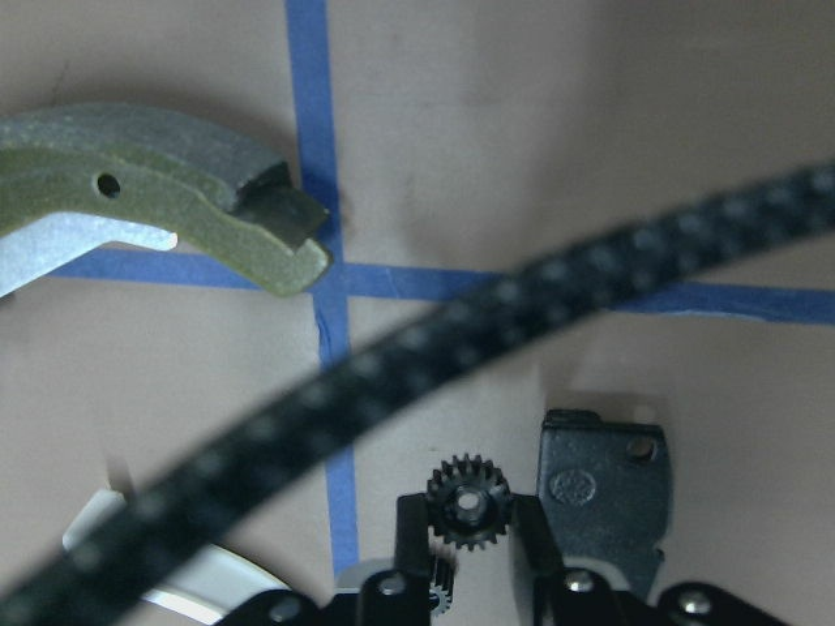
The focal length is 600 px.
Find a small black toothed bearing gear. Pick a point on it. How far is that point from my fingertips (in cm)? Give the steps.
Where the fingertips would meet: at (467, 532), depth ≈ 16.0 cm
Small black toothed bearing gear: at (467, 492), depth ≈ 15.0 cm
Forward = object depth − fingertip depth = 15.0 − 16.0 = -1.0 cm
Right of the fingertips ≈ -0.1 cm
Down from the fingertips ≈ -1.4 cm
Straight-line distance = √(forward² + right² + down²) = √((-1.0)² + (-0.1)² + (-1.4)²) = 1.7 cm
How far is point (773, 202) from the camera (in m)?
0.147
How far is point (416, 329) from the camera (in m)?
0.153
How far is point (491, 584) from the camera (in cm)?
12.3
